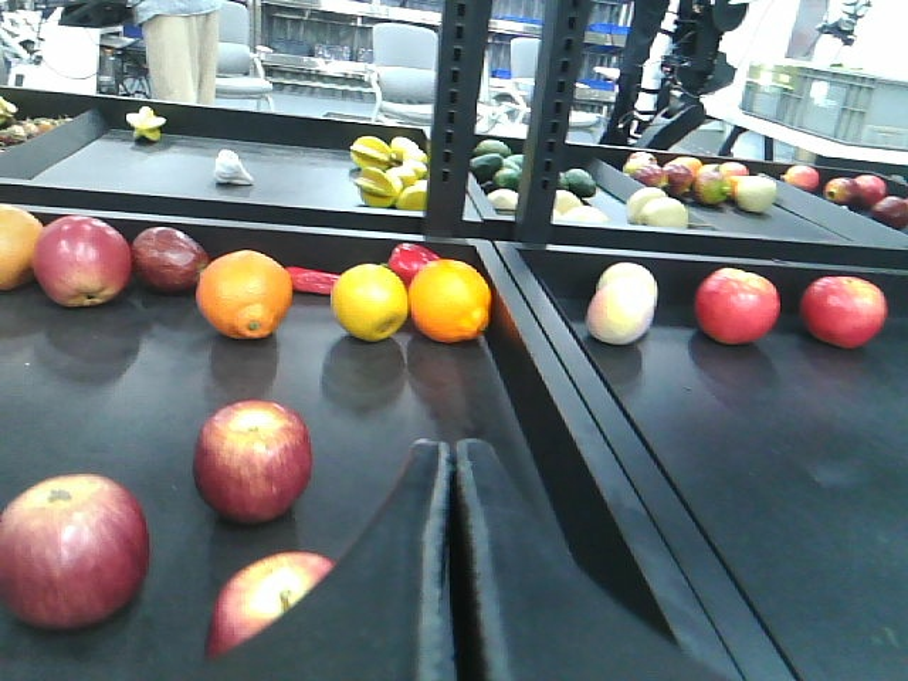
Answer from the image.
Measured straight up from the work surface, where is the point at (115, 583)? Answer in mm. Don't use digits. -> Forty-two millimetres
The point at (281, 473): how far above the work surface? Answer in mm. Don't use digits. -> Fifty-four millimetres
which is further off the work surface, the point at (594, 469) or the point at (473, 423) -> The point at (594, 469)
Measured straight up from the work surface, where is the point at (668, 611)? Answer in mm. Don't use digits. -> Sixty-nine millimetres
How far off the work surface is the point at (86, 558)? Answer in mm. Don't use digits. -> Sixty-two millimetres
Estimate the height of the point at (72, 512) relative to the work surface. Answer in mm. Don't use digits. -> Seventy-seven millimetres
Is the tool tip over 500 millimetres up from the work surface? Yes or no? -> No
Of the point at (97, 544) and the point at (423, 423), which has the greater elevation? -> The point at (97, 544)
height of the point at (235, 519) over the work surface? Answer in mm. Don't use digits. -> Seventeen millimetres
